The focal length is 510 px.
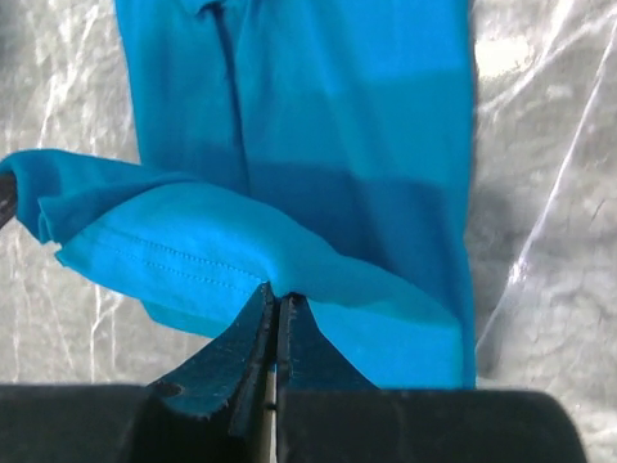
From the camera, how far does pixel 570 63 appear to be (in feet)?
0.630

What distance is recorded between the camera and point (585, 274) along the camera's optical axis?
20.8 centimetres

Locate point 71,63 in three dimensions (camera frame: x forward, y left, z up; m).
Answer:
(0.358, 0.171, 0.121)

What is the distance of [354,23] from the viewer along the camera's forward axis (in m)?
0.226

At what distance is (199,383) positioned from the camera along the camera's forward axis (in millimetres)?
76

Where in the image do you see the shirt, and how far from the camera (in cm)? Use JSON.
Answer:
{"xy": [352, 94], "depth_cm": 23.3}

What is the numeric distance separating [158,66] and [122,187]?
0.331ft

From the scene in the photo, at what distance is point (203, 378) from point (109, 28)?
12.36 inches

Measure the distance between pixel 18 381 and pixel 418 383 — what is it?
1.681ft

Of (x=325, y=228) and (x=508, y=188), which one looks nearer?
(x=508, y=188)

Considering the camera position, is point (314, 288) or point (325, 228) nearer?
point (314, 288)

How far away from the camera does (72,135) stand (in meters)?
0.379

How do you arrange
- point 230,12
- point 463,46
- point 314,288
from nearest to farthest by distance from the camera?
1. point 314,288
2. point 463,46
3. point 230,12

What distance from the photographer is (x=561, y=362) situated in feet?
0.729

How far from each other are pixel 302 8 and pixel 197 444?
8.85 inches

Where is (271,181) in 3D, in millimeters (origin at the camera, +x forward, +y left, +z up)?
(270, 20, 26)

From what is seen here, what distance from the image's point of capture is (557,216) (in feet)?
0.684

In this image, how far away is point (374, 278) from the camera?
191 mm
